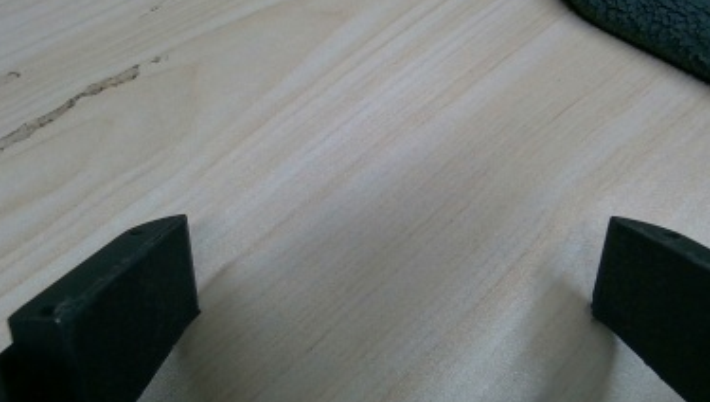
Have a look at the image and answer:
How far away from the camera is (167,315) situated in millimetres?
73

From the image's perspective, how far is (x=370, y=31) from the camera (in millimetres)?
139

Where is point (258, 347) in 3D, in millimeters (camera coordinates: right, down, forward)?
(-22, 34, 95)

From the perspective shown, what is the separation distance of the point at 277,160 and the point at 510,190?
6.5 centimetres

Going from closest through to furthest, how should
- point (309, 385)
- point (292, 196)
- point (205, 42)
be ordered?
1. point (309, 385)
2. point (292, 196)
3. point (205, 42)

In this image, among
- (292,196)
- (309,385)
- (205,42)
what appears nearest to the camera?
(309,385)

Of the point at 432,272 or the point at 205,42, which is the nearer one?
the point at 432,272

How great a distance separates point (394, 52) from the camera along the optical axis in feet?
0.443

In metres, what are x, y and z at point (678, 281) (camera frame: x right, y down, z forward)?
(0.054, 0.013, 0.067)

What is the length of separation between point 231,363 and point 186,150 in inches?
2.39

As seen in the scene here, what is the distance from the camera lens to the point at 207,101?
126mm

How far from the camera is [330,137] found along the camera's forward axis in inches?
4.74

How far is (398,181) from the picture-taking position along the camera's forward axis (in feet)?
0.374

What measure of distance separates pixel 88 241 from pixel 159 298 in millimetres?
51

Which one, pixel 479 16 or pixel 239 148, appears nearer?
pixel 239 148

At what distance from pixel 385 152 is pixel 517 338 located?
59 millimetres

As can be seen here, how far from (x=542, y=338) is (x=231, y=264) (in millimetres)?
77

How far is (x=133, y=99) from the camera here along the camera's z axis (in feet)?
0.416

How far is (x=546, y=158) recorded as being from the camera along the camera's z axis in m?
0.117

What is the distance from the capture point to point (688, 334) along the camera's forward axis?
0.216 feet

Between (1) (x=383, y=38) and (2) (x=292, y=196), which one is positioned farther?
(1) (x=383, y=38)

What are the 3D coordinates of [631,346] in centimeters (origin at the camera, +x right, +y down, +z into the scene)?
(5.3, 2.8, 7.8)

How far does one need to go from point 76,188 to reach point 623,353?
14.6cm
